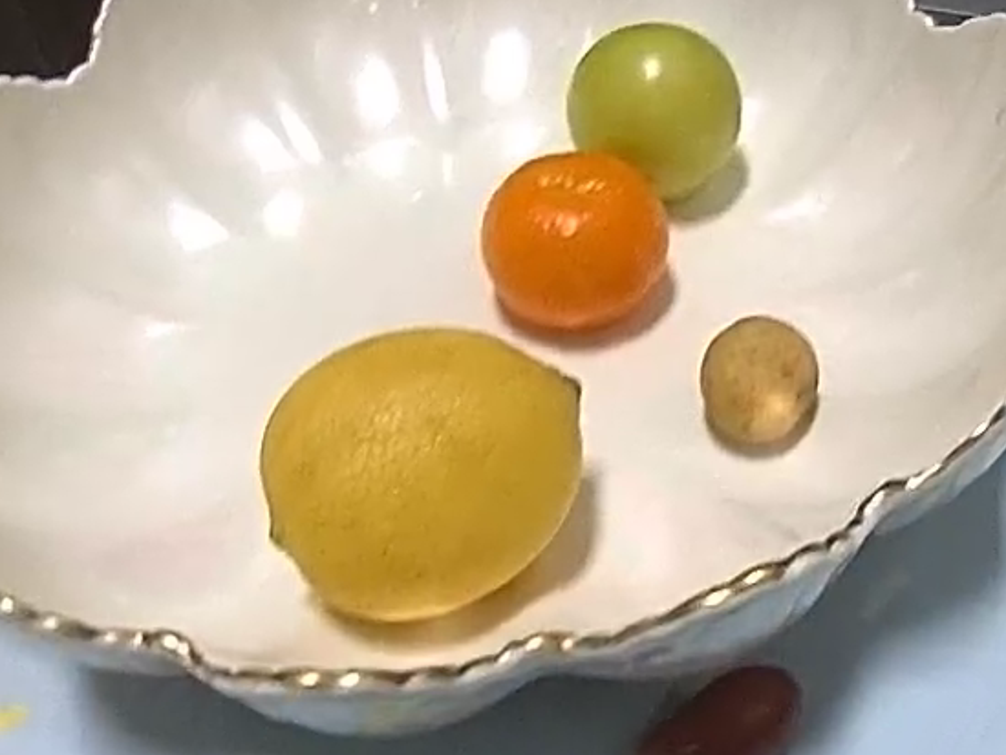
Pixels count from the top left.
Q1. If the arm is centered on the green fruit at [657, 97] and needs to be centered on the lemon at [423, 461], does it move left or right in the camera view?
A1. left

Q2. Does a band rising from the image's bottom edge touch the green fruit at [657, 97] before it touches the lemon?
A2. no

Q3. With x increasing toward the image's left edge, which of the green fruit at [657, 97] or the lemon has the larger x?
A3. the lemon

